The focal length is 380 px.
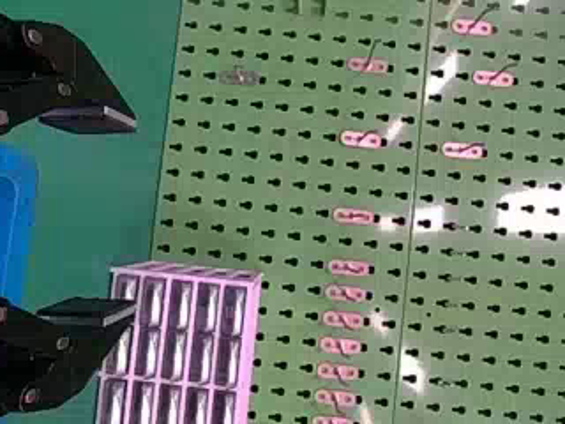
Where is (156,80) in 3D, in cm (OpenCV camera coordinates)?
(-22.6, -23.7, 69.2)

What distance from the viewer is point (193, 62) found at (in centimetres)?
76.5

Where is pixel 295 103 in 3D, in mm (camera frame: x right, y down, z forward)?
(27, -214, 752)

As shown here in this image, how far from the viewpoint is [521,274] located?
2.350 ft

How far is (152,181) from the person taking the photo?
2.375ft

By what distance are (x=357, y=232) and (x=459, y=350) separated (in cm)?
30.0

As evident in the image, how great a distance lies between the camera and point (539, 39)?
736 mm

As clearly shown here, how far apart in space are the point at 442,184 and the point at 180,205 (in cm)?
51.2

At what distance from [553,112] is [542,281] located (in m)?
0.334

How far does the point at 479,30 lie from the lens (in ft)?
2.434

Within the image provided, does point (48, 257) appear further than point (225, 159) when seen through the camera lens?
No

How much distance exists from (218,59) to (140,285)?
461 millimetres

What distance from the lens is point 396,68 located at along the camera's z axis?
29.39 inches

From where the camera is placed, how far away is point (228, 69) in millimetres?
762

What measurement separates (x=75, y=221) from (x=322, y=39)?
56.1 cm

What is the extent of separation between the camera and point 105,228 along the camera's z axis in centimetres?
56.3

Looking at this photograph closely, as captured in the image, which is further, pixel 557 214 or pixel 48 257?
pixel 557 214

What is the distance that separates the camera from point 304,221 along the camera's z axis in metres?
0.740

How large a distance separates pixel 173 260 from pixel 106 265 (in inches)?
6.80

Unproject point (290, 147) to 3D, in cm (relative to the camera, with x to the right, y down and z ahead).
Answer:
(1.6, -12.6, 74.8)
